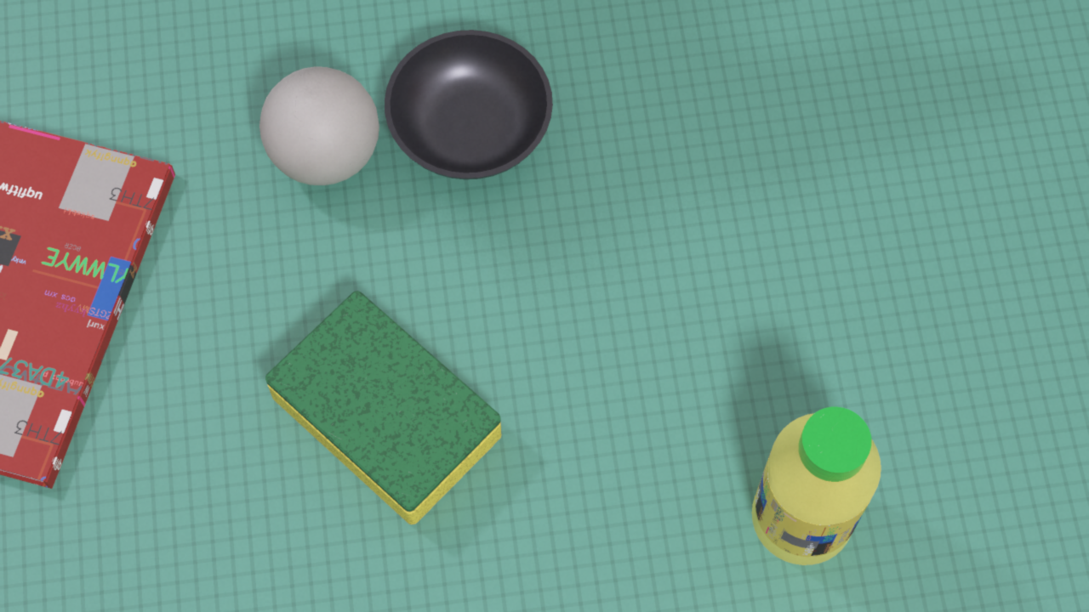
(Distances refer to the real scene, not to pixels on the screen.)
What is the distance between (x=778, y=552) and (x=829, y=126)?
0.237 metres

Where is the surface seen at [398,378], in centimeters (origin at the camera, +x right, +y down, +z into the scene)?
(-7.1, 3.5, 92.8)

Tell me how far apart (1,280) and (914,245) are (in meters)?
0.464

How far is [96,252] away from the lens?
0.971 metres

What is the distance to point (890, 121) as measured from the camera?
1.015 m

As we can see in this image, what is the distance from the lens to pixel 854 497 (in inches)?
33.24

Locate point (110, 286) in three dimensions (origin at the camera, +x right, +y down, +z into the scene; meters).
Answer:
(-0.218, -0.010, 0.964)

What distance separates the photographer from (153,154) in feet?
3.301

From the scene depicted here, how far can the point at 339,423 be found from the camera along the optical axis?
919 millimetres

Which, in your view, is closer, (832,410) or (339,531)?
(832,410)

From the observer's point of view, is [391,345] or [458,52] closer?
[391,345]

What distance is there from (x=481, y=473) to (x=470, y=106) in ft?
0.662

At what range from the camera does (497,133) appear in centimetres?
100.7

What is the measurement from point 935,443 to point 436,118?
0.307m

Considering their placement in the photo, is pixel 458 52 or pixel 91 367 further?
pixel 458 52

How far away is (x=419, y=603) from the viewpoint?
2.998ft

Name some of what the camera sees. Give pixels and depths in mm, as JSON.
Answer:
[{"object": "sponge", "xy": [384, 406], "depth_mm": 922}, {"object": "ball", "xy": [319, 126], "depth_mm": 949}]

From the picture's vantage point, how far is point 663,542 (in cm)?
92.6
